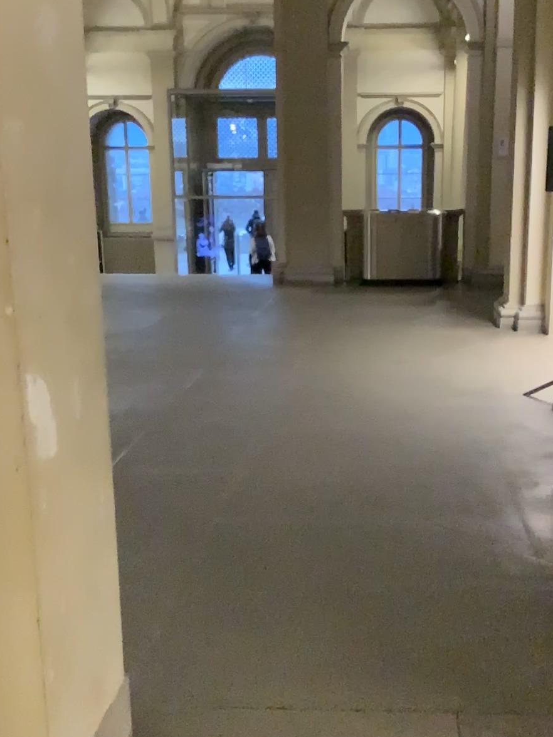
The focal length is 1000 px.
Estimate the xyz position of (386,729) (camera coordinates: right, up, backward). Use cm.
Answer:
(31, -103, -282)

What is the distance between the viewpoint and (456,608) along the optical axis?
3.59 meters

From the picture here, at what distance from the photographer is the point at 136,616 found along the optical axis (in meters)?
3.59

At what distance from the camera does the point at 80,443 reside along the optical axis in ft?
7.79

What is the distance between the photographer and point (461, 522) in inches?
175

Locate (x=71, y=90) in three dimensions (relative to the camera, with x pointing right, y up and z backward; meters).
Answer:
(-0.47, 0.63, -2.35)

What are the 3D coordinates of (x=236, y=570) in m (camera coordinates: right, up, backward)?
(-0.16, -0.80, -3.99)

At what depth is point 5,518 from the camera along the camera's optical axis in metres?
2.05

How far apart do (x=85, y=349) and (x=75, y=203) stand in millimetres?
336

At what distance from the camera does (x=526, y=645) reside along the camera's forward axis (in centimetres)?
328

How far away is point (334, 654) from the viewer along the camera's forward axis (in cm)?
328

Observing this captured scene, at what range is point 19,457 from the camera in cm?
205

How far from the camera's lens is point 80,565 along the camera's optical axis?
2331 millimetres
